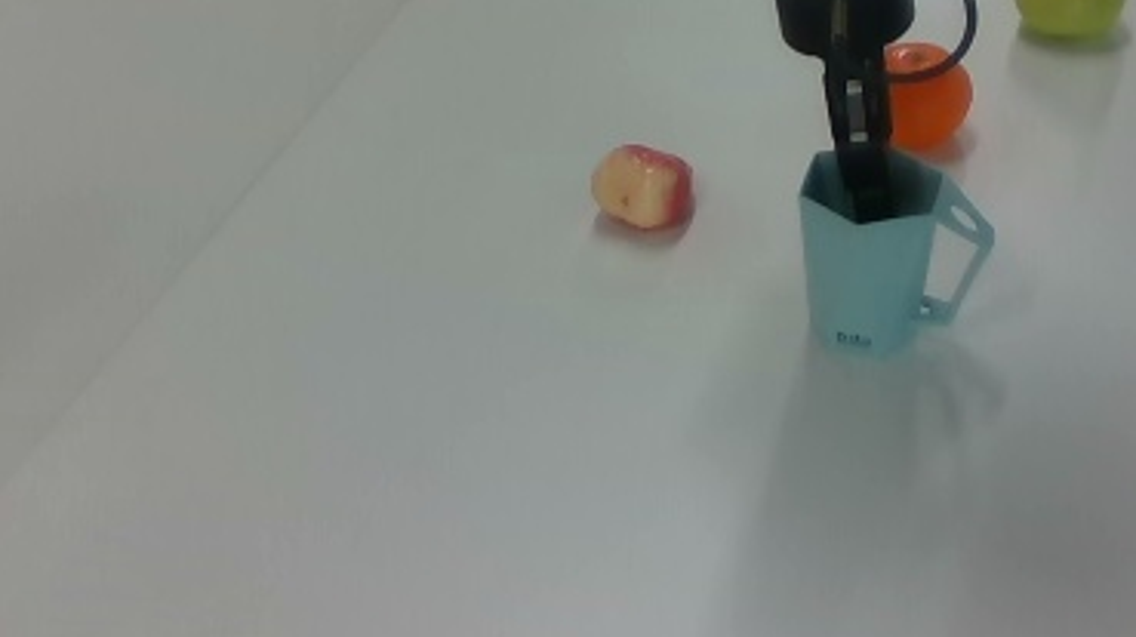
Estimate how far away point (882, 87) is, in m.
1.042
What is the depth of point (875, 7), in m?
0.998
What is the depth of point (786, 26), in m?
1.027
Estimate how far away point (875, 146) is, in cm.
101.3
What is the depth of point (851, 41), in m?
1.007
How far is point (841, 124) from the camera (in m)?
1.068
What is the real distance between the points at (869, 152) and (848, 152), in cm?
1.3
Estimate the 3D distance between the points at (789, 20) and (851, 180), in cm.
10.0
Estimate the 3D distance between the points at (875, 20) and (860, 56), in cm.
2.2
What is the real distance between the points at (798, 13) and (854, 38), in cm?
3.2
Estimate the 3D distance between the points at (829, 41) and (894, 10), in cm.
3.8
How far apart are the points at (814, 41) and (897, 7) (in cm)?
4.7
